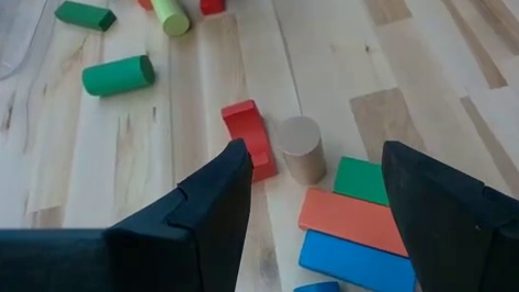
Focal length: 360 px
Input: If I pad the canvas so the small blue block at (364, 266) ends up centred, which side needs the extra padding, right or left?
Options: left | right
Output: right
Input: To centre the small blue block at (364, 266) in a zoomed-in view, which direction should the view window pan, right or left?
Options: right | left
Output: right
